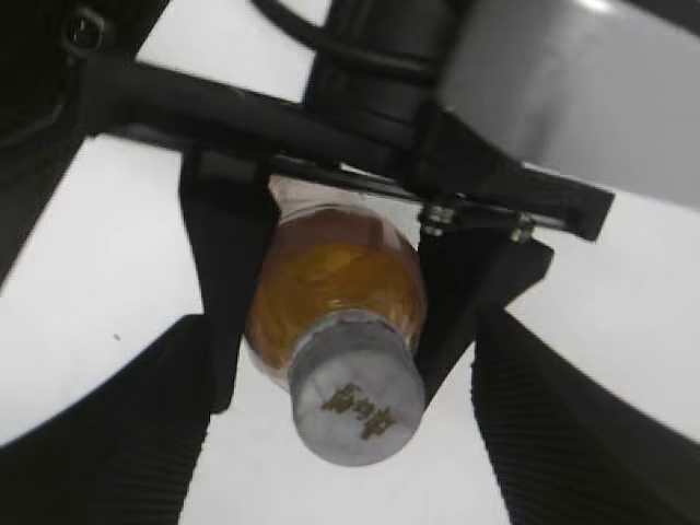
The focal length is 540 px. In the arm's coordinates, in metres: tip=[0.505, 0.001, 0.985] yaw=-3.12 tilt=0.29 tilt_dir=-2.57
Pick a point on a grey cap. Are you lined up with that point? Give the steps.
Grey cap: pixel (356, 383)
Going straight down, the gripper lands at: (347, 355)
Gap right in the picture ≈ 0.001 m
Gap up in the picture ≈ -0.005 m
Picture right, in the arm's axes = (cos(yaw), sin(yaw)) = (cos(-3.12), sin(-3.12)) = (-1.000, -0.022)
Picture up, in the arm's axes = (-sin(yaw), cos(yaw)) = (0.022, -1.000)
Move = gap right · picture right + gap up · picture up = 0.001 · (-1.000, -0.022) + (-0.005) · (0.022, -1.000) = (-0.001, 0.005) m
Goal = tip + move = (0.505, 0.001) + (-0.001, 0.005) = (0.504, 0.006) m
Length of the move = √((-0.001)² + 0.005²) = 0.005 m
Lined up (within 0.02 m)? 0.005 < 0.02, so yes
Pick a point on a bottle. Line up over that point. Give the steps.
Bottle: pixel (336, 317)
Going straight down, the gripper lands at: (347, 355)
Gap right in the picture ≈ 0.001 m
Gap up in the picture ≈ 0.003 m
Picture right, in the arm's axes = (cos(yaw), sin(yaw)) = (cos(-3.12), sin(-3.12)) = (-1.000, -0.022)
Picture up, in the arm's axes = (-sin(yaw), cos(yaw)) = (0.022, -1.000)
Move = gap right · picture right + gap up · picture up = 0.001 · (-1.000, -0.022) + 0.003 · (0.022, -1.000) = (-0.001, -0.003) m
Goal = tip + move = (0.505, 0.001) + (-0.001, -0.003) = (0.504, -0.002) m
Length of the move = √((-0.001)² + (-0.003)²) = 0.003 m
Lined up before the move (within 0.02 m)? 0.003 < 0.02, so yes
